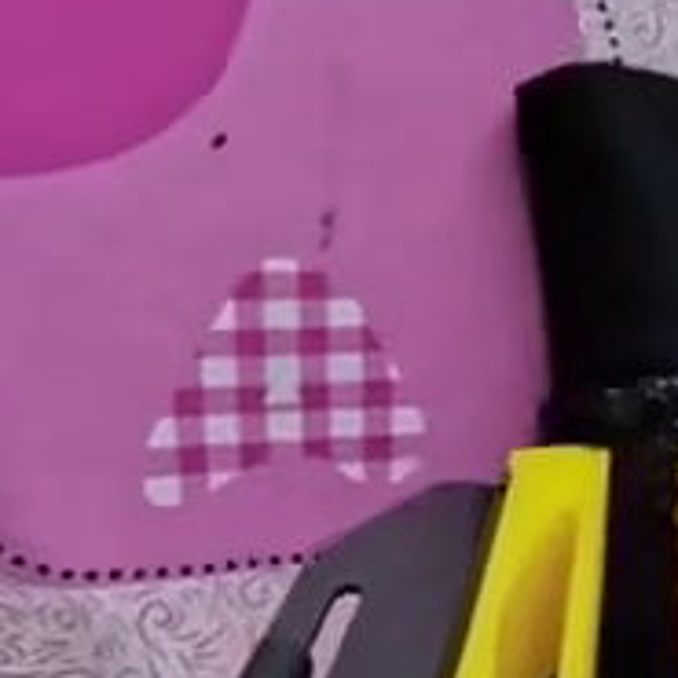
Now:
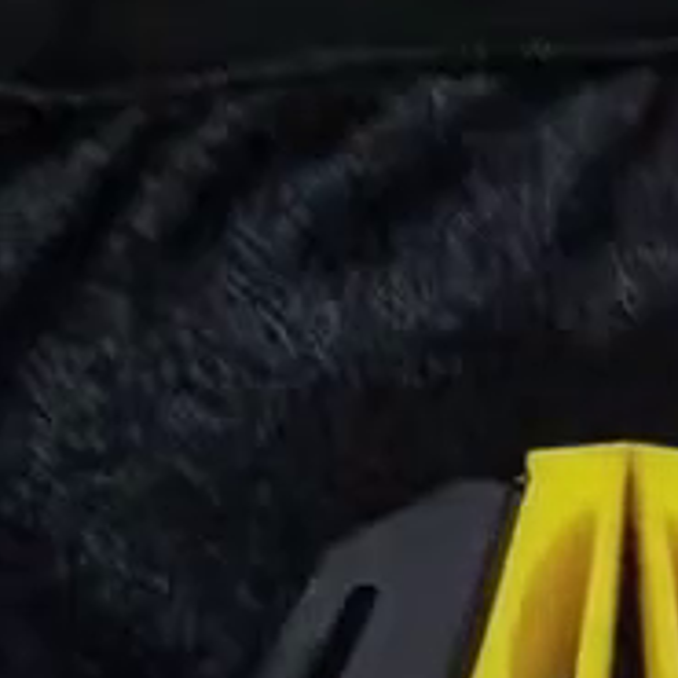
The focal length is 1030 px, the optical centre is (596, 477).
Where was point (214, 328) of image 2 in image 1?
out of view
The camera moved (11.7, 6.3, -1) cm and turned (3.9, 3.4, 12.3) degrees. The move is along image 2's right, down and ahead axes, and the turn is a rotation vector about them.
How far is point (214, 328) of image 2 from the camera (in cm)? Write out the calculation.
In image 1: out of view, so can't triangulate
Depth by eye ≈ 17.4 cm
